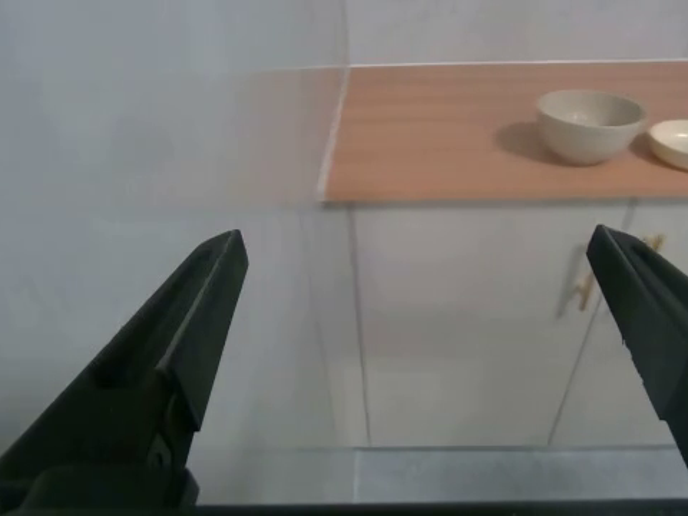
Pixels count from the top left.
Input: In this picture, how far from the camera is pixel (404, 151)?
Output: 26.4 inches
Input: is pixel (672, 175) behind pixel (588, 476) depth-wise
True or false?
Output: false
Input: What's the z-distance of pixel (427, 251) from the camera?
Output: 25.9 inches
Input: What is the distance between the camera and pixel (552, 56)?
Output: 39.5 inches
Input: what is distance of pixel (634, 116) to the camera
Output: 24.5 inches
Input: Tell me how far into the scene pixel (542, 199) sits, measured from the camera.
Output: 23.3 inches
